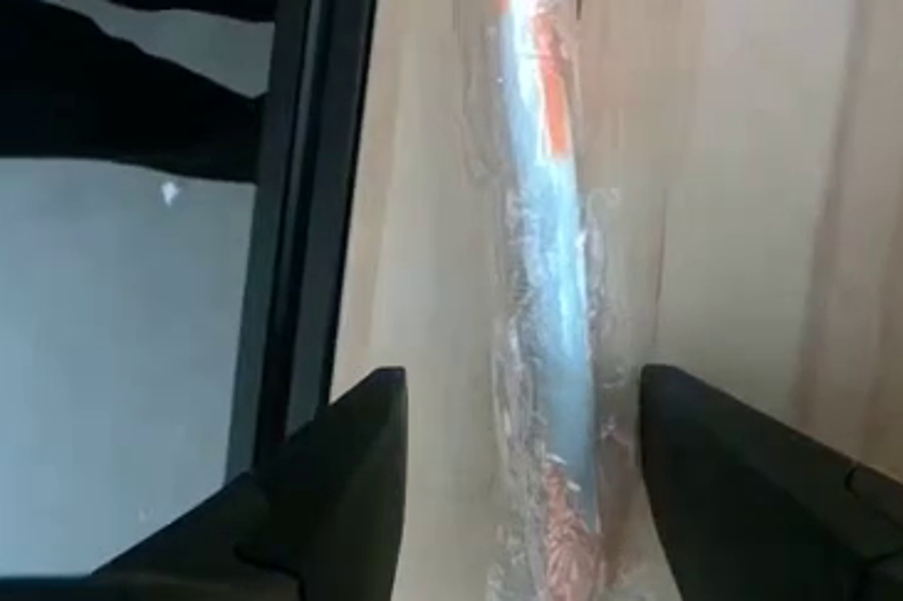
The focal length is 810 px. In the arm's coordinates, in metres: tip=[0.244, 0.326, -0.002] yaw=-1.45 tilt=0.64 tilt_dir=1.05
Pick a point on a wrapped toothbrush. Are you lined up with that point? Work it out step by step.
Wrapped toothbrush: pixel (543, 278)
Spot straight below the gripper: (541, 406)
Gap right in the image ≈ 0.001 m
Gap up in the image ≈ 0.017 m
Image right, in the arm's axes = (cos(yaw), sin(yaw)) = (cos(-1.45), sin(-1.45)) = (0.121, -0.993)
Image up, in the arm's axes = (-sin(yaw), cos(yaw)) = (0.993, 0.121)
Move = gap right · image right + gap up · image up = 0.001 · (0.121, -0.993) + 0.017 · (0.993, 0.121) = (0.017, 0.001) m
New position = tip + move = (0.244, 0.326) + (0.017, 0.001) = (0.261, 0.327) m
Distance to move = √(0.017² + 0.001²) = 0.017 m
Lined up (within 0.02 m)? 0.017 < 0.02, so yes
